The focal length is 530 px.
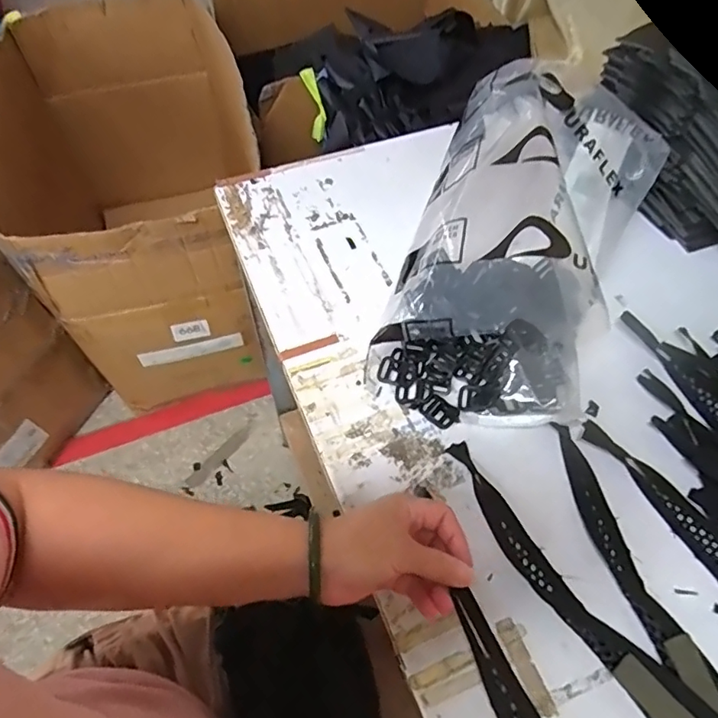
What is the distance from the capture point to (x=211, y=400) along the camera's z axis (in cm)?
127.8

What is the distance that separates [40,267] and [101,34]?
0.680 meters

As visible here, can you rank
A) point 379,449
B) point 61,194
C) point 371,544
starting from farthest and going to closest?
point 61,194, point 379,449, point 371,544

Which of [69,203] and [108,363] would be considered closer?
[108,363]

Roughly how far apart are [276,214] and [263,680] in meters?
0.479

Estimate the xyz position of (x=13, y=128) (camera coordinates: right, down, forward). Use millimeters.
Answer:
(-764, -509, 1180)

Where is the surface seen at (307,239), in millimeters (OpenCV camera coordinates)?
(-60, -138, 618)

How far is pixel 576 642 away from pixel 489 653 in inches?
3.24

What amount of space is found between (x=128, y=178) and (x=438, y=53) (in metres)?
1.075

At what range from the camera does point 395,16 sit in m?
1.341

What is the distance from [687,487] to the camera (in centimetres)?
47.5

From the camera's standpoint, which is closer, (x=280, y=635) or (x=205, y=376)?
(x=280, y=635)

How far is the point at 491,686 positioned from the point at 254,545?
7.63 inches

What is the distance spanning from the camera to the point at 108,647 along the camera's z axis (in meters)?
0.442

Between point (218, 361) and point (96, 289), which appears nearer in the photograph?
point (96, 289)

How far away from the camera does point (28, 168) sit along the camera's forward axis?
51.85 inches

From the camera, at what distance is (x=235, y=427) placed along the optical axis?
1279 millimetres

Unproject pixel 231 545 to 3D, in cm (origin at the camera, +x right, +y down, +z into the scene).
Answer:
(-8.4, 12.2, 35.0)

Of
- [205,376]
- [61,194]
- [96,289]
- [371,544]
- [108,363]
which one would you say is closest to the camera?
[371,544]

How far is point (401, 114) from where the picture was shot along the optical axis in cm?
85.4

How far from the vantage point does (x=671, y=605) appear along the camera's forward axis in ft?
1.397

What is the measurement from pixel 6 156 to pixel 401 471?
1.273 meters

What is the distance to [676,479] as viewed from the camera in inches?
18.89
